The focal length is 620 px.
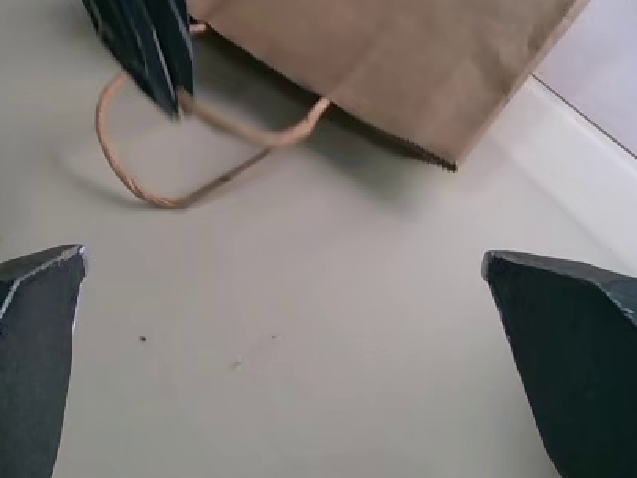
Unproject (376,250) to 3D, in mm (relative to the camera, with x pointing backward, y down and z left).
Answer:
(-257, 5, -23)

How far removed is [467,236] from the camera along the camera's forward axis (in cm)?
27.0

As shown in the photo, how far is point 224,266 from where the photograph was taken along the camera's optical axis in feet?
0.784

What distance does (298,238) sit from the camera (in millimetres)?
254

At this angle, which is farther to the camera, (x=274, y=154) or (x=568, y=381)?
(x=274, y=154)

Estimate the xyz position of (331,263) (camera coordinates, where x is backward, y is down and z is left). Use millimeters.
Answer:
(-250, 9, -5)

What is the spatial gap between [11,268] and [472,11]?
0.282 m

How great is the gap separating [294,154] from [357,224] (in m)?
0.044

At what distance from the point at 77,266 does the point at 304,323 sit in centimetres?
14.0

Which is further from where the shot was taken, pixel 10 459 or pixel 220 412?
pixel 220 412

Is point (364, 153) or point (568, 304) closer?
point (568, 304)

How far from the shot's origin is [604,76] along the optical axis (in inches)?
13.61

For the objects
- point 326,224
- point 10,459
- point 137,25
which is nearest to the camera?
point 10,459

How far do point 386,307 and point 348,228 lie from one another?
0.123 ft

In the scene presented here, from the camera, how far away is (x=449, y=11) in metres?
0.311

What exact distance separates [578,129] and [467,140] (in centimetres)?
7.1

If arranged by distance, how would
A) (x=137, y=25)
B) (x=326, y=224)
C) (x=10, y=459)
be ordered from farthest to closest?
(x=326, y=224), (x=137, y=25), (x=10, y=459)

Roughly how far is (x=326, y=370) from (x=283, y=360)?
0.015 metres

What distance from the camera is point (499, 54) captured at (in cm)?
30.2

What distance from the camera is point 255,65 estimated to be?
0.309m

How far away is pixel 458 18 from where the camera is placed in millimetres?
310

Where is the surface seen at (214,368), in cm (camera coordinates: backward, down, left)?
(-21.5, 4.5, 3.6)

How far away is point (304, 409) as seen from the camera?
0.214m
